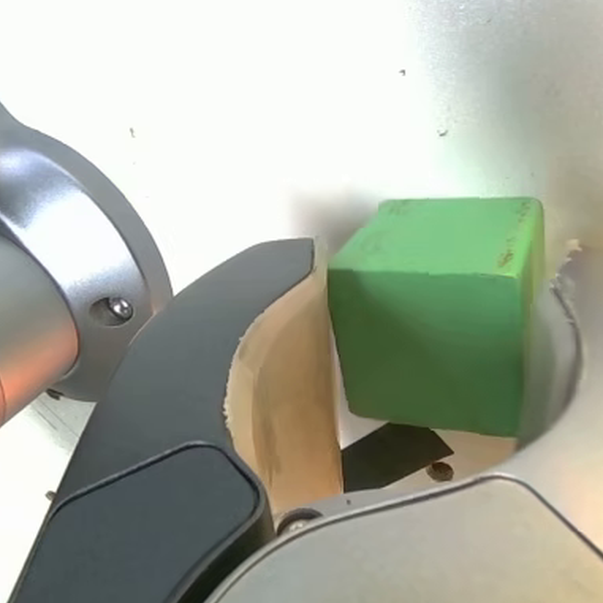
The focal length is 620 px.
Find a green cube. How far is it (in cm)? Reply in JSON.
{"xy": [434, 284], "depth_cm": 11.6}
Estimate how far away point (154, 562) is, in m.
0.063
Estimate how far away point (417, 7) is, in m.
0.136
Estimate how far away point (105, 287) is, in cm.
19.9
